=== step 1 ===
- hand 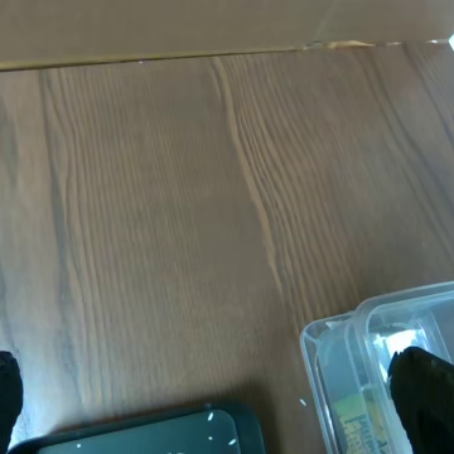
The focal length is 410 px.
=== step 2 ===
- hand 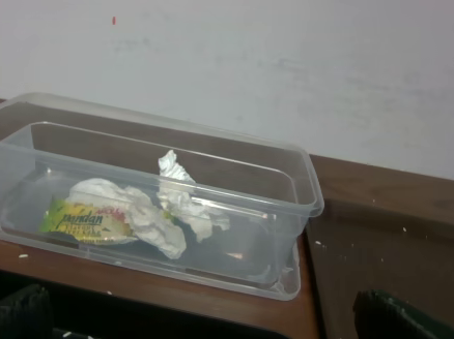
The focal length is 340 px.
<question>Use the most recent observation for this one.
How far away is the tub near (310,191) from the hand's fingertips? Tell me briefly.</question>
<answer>I'd put it at 22.6 cm.</answer>
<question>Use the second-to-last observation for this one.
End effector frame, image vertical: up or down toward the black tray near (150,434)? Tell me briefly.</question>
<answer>Looks like down.</answer>
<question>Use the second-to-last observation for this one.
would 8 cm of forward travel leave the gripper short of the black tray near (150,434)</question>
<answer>Yes</answer>
